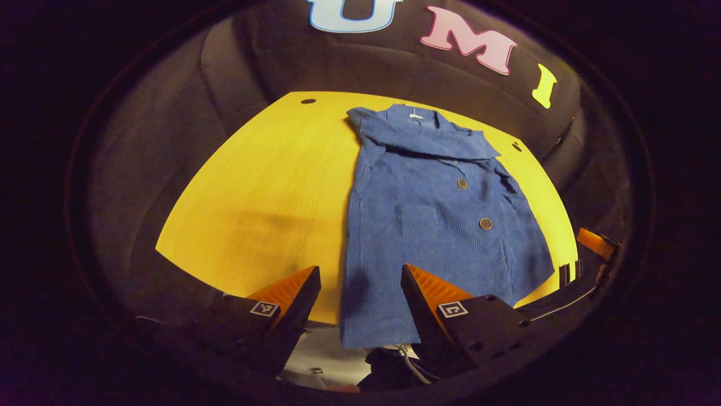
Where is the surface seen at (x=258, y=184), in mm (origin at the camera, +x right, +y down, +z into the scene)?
(-182, -45, 284)

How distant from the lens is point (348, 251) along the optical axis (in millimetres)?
213

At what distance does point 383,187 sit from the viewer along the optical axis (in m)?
0.281

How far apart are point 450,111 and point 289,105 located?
2.111ft

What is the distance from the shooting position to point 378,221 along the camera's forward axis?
0.240m

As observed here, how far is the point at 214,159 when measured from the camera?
330 millimetres

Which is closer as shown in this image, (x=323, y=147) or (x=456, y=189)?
(x=456, y=189)

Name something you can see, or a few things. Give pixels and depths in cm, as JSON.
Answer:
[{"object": "yellow wooden table", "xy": [265, 203], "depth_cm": 25.9}, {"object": "blue short-sleeved garment", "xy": [428, 225], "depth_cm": 24.0}, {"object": "sleeve", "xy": [428, 141], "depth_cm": 33.7}]

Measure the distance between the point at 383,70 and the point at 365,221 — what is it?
25.58 inches

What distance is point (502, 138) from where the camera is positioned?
20.80 inches

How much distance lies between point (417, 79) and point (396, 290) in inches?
29.24

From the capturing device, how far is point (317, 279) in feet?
0.465

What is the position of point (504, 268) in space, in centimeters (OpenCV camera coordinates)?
(20.8, 10.1, 18.4)

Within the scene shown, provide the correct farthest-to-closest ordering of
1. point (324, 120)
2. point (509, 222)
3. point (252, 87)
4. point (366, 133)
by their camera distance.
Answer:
point (252, 87)
point (324, 120)
point (366, 133)
point (509, 222)

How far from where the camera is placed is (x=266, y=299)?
0.086 m

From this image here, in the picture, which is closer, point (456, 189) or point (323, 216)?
point (323, 216)

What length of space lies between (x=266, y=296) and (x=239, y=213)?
213mm

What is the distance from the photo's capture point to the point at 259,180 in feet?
0.952
